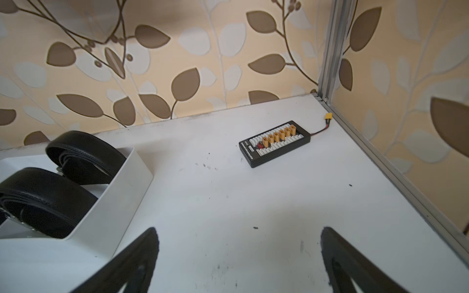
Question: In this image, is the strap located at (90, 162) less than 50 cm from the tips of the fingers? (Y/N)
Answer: Y

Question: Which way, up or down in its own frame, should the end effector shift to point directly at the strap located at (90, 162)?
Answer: Down

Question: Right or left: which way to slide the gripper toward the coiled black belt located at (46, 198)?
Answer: Left

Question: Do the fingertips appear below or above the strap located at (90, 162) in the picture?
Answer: Below

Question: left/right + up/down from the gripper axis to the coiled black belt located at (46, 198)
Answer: Left: 232 mm; down: 56 mm

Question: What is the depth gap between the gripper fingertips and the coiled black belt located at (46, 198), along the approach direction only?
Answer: 86 mm

